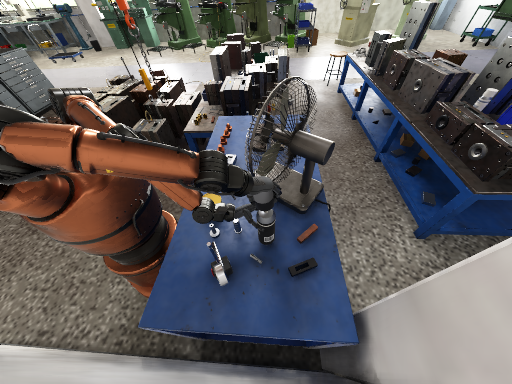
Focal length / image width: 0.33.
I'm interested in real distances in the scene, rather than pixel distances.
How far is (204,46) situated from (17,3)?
6141 millimetres

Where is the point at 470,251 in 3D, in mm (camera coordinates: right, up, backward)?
(1576, -437, -1374)

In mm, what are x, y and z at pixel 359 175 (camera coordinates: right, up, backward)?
(1071, 171, -1935)

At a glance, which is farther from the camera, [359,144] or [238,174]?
[359,144]

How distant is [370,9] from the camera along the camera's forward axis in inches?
185.30

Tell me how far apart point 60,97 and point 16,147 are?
52.3 centimetres

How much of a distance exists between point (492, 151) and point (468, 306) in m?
1.315

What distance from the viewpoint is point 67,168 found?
0.889ft

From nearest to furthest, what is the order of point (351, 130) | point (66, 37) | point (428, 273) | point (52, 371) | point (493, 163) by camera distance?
point (52, 371) < point (493, 163) < point (428, 273) < point (351, 130) < point (66, 37)

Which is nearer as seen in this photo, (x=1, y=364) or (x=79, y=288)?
(x=1, y=364)

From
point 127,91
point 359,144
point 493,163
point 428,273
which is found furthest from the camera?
point 127,91

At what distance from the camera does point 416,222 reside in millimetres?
1551

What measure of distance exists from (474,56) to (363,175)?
16.647 feet

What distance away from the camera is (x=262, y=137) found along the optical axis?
760mm

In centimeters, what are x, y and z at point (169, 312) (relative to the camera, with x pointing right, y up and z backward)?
(-27.6, -38.5, -59.7)

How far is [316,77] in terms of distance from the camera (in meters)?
3.769

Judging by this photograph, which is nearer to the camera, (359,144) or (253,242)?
(253,242)

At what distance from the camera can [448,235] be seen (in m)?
1.463

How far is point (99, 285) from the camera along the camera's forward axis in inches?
53.40

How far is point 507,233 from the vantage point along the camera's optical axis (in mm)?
1326

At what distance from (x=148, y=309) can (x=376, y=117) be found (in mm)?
2946

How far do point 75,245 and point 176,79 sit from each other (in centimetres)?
320.2

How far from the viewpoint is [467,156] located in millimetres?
1162
